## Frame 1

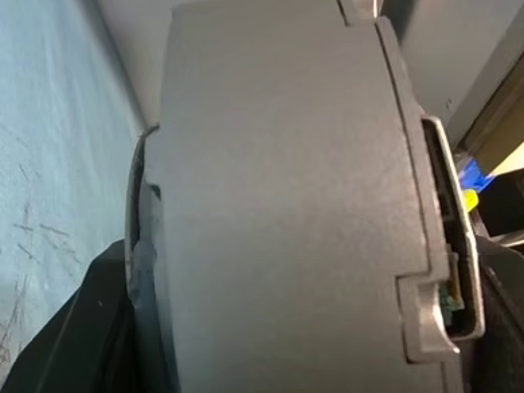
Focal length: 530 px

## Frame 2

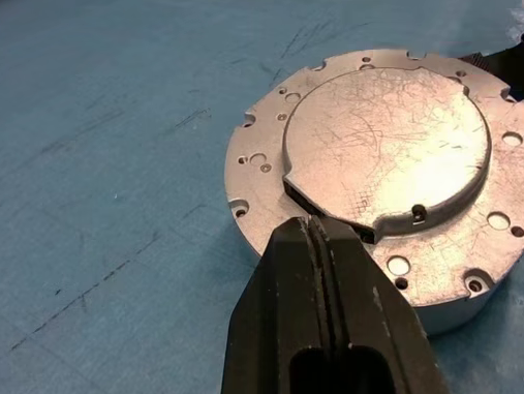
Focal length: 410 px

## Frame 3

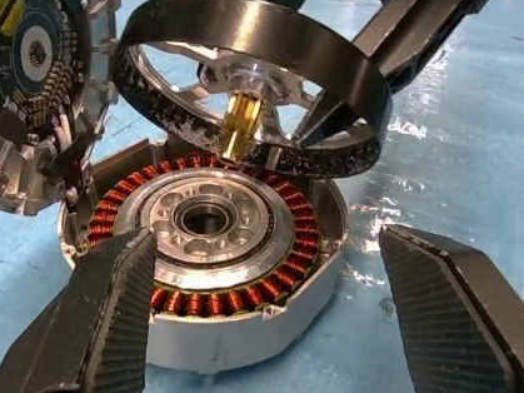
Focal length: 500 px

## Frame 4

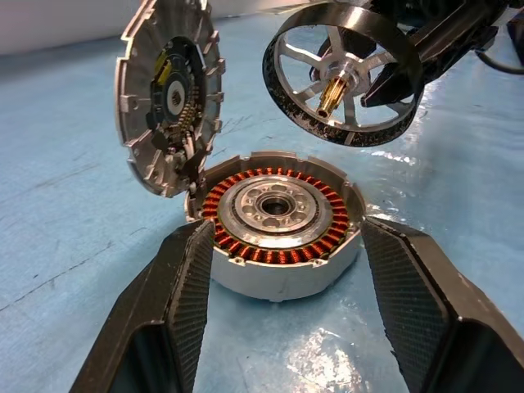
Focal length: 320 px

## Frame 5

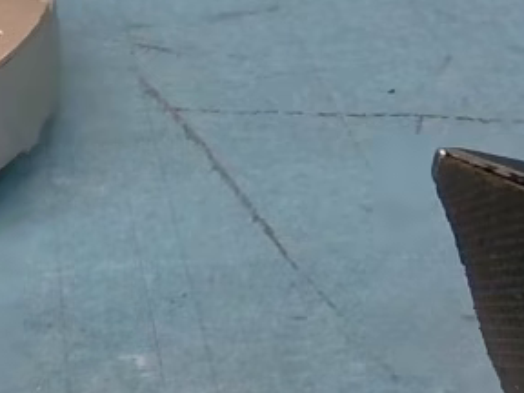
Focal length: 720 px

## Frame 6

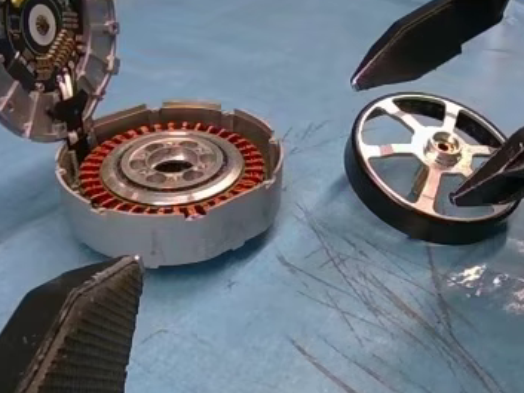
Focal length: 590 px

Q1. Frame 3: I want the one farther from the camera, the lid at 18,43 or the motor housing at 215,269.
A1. That's the motor housing.

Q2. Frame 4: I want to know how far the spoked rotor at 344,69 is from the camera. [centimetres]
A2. It's roughly 15.2cm from the lens.

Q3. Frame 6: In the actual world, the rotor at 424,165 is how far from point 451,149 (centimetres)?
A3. Looks like 1.6cm.

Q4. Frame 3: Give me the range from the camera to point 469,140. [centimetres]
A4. Point 469,140 sits about 26.9cm away.

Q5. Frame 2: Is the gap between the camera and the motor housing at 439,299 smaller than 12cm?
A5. yes

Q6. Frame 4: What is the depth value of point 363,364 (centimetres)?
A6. 13.0cm from the camera.

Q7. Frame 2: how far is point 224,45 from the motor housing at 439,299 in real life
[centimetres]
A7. About 21.3cm apart.

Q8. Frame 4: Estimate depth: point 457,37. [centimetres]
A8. The depth is 14.6cm.

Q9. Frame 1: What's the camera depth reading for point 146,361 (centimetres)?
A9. It's about 7.3cm away.

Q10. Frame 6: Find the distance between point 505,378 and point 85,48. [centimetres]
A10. About 20.9cm.

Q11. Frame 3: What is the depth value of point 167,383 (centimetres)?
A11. About 14.3cm.

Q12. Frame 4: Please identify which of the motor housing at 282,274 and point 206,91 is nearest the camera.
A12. Should be the motor housing at 282,274.

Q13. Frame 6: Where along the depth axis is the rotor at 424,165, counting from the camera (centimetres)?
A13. Somewhere near 25.8cm.

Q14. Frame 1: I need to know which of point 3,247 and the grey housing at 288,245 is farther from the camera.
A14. Point 3,247 sits farther back.

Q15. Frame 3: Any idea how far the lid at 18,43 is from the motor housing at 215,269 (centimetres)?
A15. 8.2cm or so.

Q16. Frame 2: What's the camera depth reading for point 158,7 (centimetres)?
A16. It's 31.5cm away.

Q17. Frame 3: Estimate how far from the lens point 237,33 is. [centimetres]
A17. 11.1cm, roughly.

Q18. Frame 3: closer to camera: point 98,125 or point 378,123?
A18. Point 378,123 is the nearer one.

